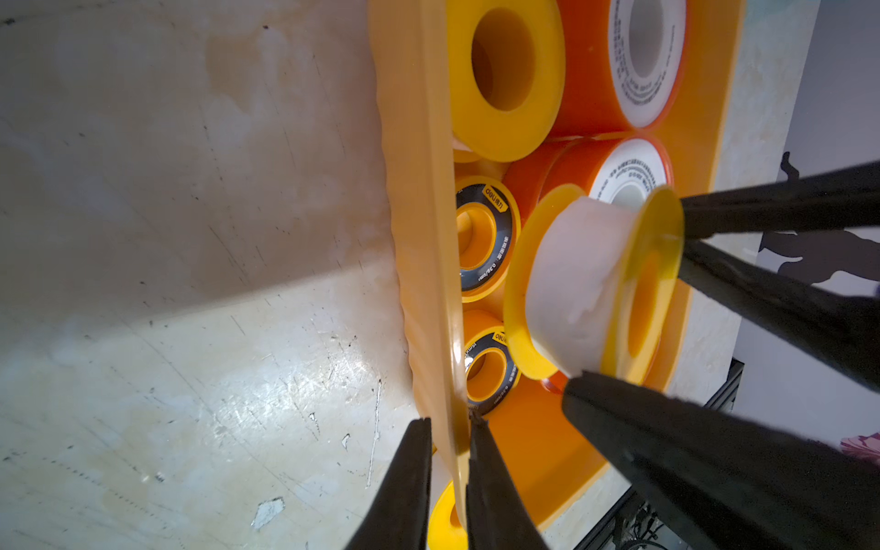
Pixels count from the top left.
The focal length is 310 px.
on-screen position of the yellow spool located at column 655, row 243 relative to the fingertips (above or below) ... above
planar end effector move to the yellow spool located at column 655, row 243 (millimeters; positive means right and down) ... [+59, -55]
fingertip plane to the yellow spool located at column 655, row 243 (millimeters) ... 17
